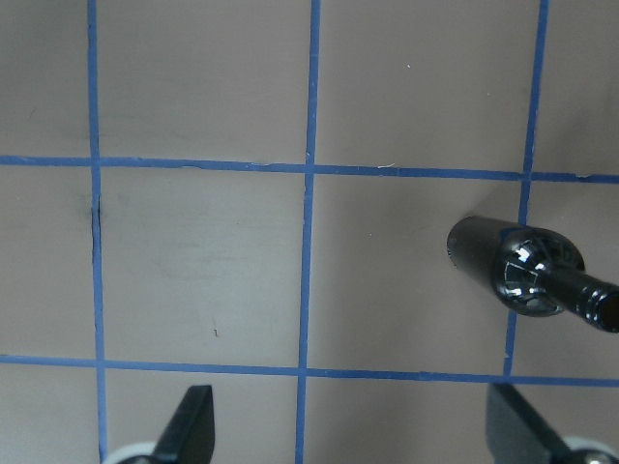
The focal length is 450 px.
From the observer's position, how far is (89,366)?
53.5 cm

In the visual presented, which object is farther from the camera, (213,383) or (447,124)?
(213,383)

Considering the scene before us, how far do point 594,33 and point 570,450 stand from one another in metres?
0.51

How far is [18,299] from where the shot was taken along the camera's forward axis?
1.722 feet

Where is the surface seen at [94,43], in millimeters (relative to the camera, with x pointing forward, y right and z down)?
(486, -239, -205)

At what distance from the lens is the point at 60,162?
0.50 m

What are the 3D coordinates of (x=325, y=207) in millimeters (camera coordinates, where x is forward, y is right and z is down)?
(506, 13, -27)

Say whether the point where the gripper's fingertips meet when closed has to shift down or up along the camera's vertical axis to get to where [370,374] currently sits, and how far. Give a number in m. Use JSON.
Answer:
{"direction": "down", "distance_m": 0.111}

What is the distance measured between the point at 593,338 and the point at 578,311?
29.4 cm

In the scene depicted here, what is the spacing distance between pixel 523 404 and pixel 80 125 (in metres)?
0.52

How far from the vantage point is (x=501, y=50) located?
48.1 cm

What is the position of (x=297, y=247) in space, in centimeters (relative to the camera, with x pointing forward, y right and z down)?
(51.2, -1.9, 1.9)

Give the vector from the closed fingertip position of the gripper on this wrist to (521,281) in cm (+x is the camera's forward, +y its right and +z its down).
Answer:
(18.4, 14.9, -1.9)

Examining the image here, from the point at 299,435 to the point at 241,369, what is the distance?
0.354ft

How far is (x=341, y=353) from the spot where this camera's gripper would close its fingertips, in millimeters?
377

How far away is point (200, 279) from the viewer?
1.701 feet

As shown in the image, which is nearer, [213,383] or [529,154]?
[529,154]

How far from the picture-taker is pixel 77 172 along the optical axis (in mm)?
505

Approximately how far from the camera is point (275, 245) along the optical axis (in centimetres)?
51.2

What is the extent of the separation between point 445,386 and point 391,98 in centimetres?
34.0

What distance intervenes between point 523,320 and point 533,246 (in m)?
0.20

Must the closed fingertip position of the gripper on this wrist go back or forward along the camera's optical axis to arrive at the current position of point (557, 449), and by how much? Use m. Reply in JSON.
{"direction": "back", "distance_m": 0.051}

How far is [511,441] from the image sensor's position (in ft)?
0.42

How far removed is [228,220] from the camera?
20.05 inches
